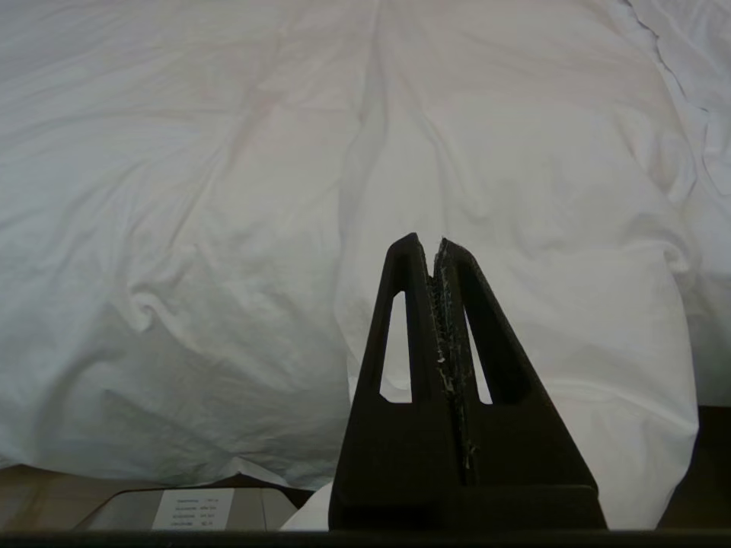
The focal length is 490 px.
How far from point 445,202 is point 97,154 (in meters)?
0.44

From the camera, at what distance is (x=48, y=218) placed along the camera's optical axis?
593 millimetres

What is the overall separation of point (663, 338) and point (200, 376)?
488 millimetres

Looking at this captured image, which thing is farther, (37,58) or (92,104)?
(37,58)

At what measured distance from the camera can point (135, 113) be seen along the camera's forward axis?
0.68 meters

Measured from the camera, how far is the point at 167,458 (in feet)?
2.22

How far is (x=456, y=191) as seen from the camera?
466mm

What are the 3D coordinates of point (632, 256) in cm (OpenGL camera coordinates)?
(24.0, 1.6, -42.8)

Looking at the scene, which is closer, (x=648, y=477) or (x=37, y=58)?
(x=648, y=477)

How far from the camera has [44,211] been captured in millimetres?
596

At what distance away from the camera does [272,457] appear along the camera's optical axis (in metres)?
0.66

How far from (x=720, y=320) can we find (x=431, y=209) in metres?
0.33

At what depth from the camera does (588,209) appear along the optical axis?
0.44 meters

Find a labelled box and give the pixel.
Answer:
(189, 508)

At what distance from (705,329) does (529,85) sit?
1.059ft

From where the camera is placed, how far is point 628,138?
17.69 inches

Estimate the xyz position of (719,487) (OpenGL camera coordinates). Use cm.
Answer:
(63.2, -38.2, -83.3)

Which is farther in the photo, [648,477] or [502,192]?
[502,192]
